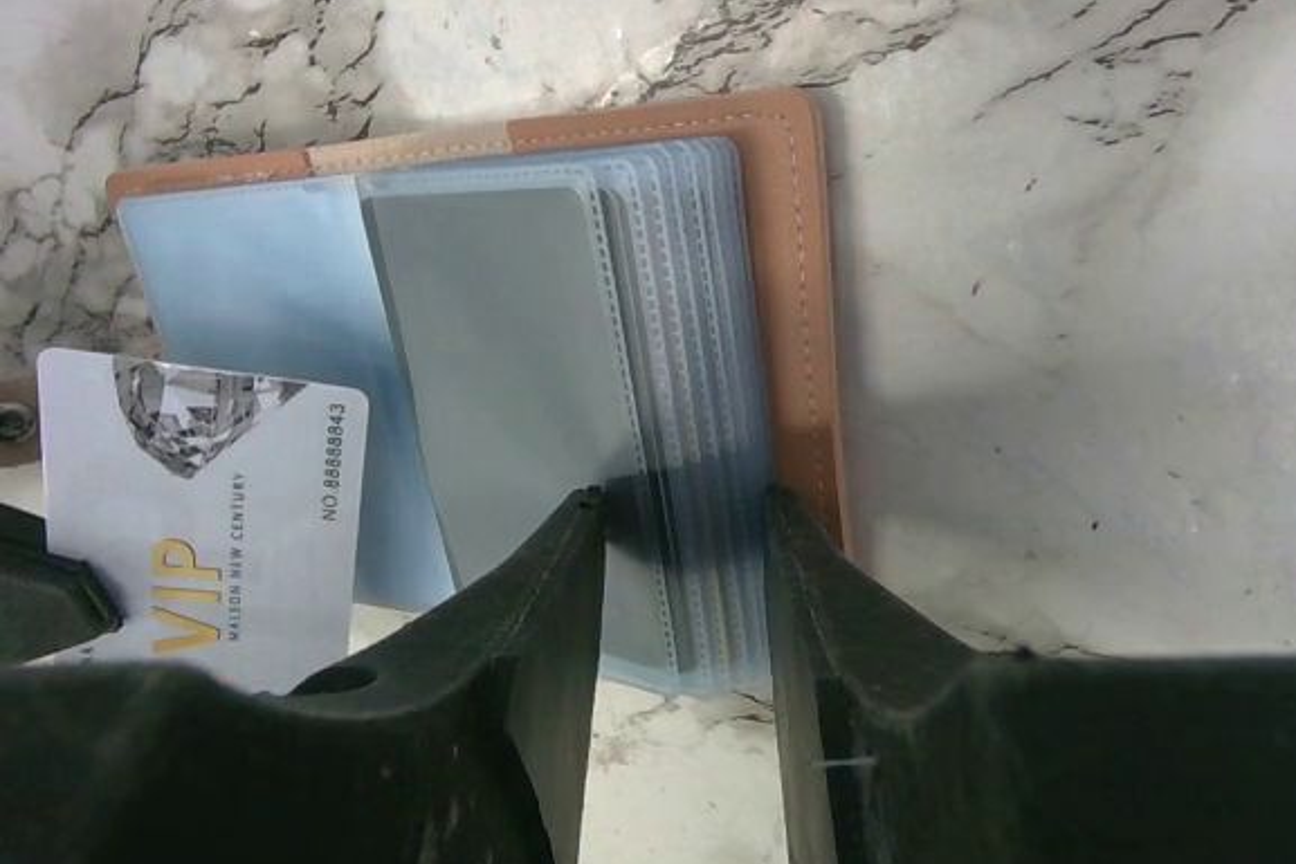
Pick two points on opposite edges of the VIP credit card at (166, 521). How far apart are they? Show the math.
Real size ≈ 5.7 cm
Edge pixels: (42, 509), (355, 540)
Size in pixels = sqrt((355 - 42)^2 + (540 - 509)^2) = 315 px
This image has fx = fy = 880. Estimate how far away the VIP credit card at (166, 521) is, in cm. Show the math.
Depth = focal length * real size / size in pixels = 880 * 5.7 / 315 = 15.9 cm
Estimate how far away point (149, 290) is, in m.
0.18
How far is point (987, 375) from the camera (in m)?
0.14
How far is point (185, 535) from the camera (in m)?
0.17
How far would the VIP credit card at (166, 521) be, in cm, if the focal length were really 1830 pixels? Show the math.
Depth = focal length * real size / size in pixels = 1830 * 5.7 / 315 = 33.1 cm
